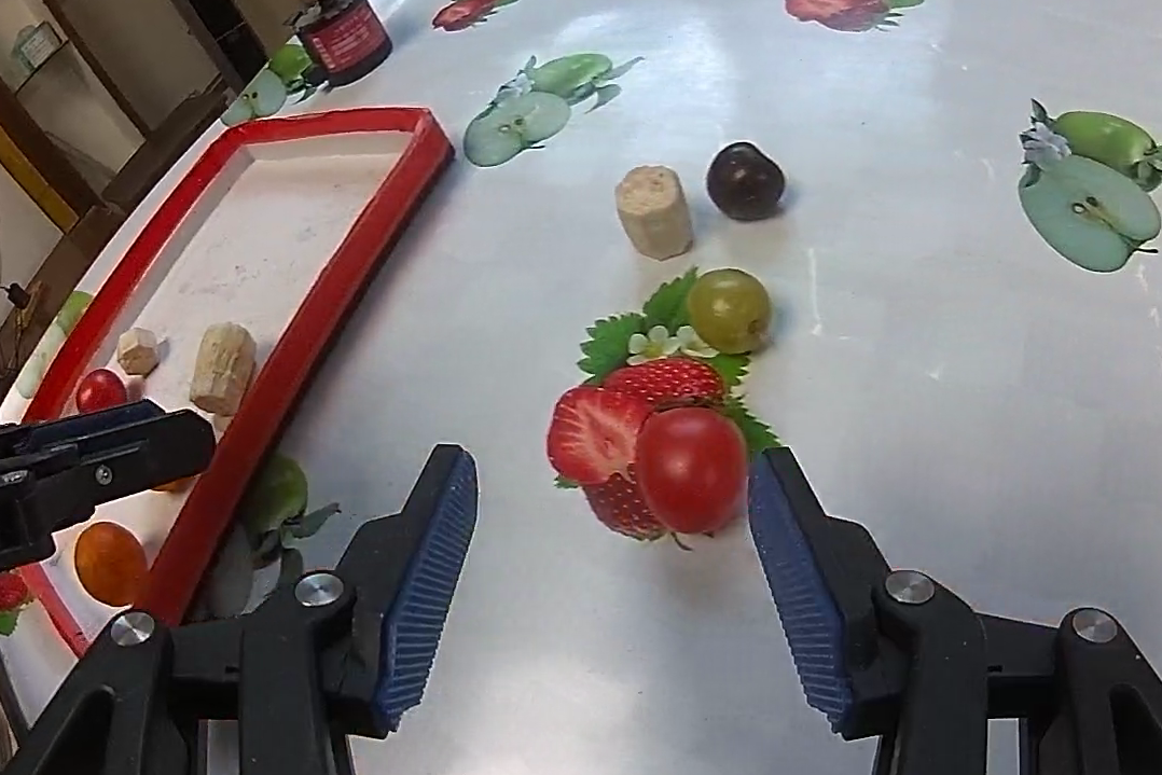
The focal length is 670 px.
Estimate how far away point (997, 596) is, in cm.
14.0
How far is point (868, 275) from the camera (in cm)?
21.3
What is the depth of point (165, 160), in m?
1.308
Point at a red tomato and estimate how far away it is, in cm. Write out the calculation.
Location: (689, 465)
Edge pixels: (690, 407), (690, 531)
Apparent span = 531 - 407 = 124 px
Real span ≈ 3.3 cm
Distance = focal length × real span / apparent span = 670 × 3.3 / 124 = 17.8 cm
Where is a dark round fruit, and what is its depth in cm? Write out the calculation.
Location: (743, 183)
Edge pixels: (714, 157), (775, 211)
Apparent span = √((775 - 714)² + (211 - 157)²) = 81 px
Real span ≈ 3.0 cm
Distance = focal length × real span / apparent span = 670 × 3.0 / 81 = 24.8 cm
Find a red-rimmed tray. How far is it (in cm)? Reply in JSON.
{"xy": [187, 553], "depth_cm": 19.9}
